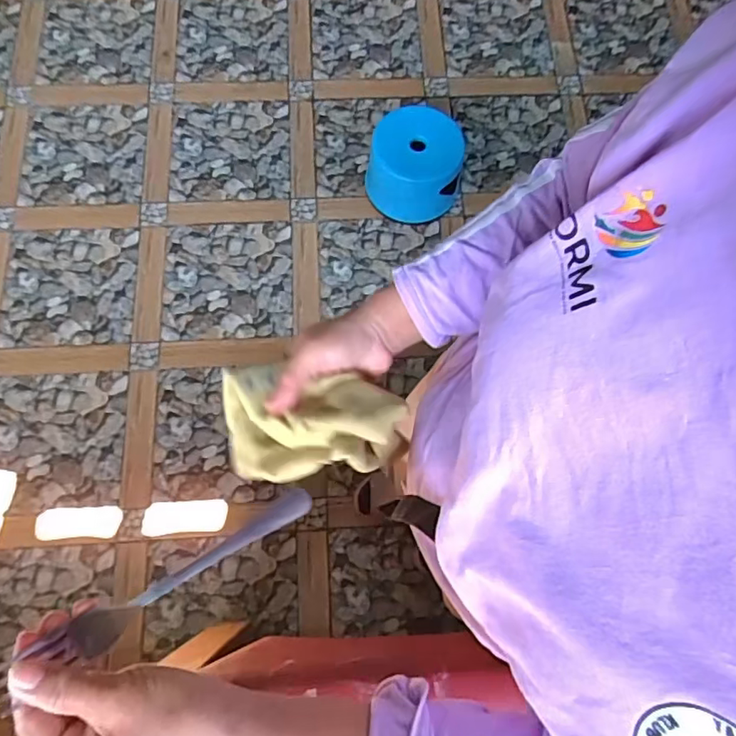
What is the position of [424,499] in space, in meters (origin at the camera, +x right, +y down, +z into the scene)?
(0.045, 0.105, 0.443)

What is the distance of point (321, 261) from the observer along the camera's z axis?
1485mm

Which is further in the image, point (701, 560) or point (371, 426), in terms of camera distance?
point (371, 426)

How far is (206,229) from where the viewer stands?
58.68 inches

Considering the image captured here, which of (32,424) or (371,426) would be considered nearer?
(371,426)

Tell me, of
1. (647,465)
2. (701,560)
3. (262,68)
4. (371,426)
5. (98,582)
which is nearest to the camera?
(701,560)

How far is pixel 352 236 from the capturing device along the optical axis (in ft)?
4.970

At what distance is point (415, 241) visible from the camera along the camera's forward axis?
1525 mm

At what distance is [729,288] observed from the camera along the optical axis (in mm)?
214

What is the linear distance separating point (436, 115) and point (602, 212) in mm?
1349

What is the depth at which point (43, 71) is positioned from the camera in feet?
5.363

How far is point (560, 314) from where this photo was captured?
0.272 m

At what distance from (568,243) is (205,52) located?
1784 mm

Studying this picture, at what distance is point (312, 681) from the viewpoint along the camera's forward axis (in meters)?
0.553

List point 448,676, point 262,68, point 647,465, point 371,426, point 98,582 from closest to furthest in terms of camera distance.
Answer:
point 647,465 < point 371,426 < point 448,676 < point 98,582 < point 262,68

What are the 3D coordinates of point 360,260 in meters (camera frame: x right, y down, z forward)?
(-0.020, -0.289, 1.487)

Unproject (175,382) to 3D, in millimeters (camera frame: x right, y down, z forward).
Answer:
(-471, 36, 1354)

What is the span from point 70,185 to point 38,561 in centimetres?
97.5

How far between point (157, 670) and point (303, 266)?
4.157 ft

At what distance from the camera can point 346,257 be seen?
148.7cm

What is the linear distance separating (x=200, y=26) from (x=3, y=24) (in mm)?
585

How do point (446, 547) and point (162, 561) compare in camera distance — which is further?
point (162, 561)

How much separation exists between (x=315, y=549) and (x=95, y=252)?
0.951 m
